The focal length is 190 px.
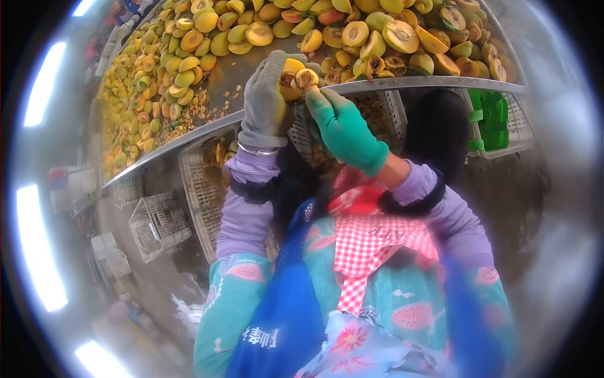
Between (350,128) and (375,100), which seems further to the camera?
(375,100)

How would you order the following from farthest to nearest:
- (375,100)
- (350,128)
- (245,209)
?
(375,100), (245,209), (350,128)

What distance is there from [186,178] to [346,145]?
0.76 metres

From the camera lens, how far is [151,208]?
88.6 cm

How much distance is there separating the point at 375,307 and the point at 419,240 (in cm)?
9.0

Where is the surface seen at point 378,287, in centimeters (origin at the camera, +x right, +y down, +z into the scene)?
(7.4, 10.9, 17.9)

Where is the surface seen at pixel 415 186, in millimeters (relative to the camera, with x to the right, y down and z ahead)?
(138, -1, 227)

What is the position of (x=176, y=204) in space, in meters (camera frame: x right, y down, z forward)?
(-0.940, 0.120, 1.116)

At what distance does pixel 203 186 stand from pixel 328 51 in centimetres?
76.0

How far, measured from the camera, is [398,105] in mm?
447

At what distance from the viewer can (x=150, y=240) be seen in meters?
1.15

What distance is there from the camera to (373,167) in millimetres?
223

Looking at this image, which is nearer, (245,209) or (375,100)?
(245,209)

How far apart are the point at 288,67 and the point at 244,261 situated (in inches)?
11.02

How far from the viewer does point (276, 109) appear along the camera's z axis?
0.749 feet

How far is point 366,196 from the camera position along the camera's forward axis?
386mm

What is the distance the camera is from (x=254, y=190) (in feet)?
0.95

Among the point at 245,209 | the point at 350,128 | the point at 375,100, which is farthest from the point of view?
the point at 375,100

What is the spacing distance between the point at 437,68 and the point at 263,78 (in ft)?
1.06

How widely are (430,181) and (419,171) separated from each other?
2.3 centimetres

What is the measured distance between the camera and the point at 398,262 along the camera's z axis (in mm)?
202

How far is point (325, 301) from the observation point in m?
0.18
